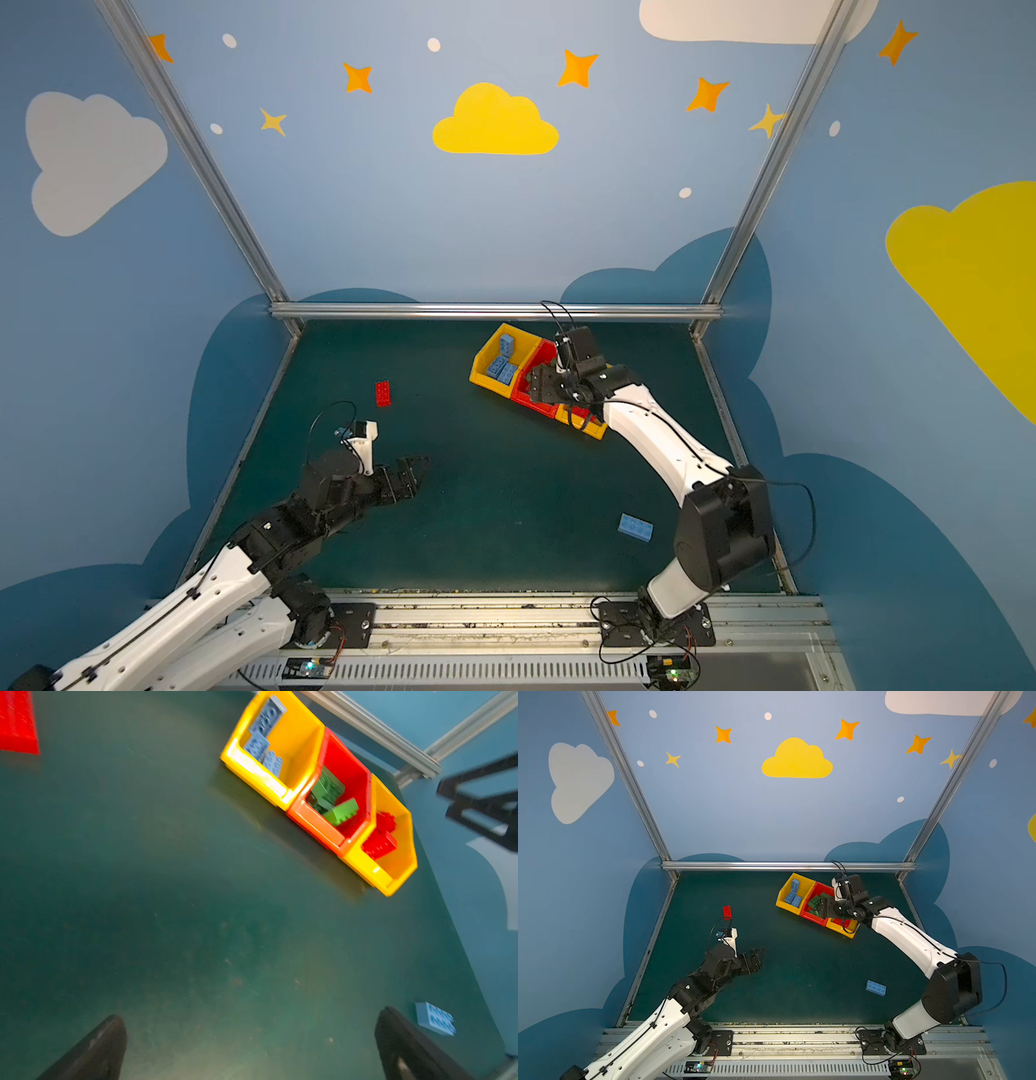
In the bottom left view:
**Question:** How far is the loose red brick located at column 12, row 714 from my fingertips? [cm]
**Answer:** Distance is 31.8 cm.

